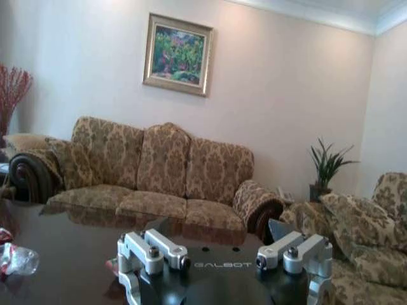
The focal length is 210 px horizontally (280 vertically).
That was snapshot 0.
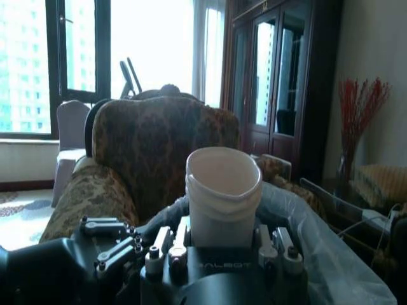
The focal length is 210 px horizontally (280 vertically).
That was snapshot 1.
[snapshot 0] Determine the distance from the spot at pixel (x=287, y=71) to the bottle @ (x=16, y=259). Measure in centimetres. approximately 285 centimeters
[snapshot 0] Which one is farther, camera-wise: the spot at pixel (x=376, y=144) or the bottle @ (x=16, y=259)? the spot at pixel (x=376, y=144)
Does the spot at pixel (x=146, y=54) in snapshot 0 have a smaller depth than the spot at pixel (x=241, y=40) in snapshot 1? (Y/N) Y
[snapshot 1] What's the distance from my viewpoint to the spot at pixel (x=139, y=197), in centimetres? approximately 118 centimeters
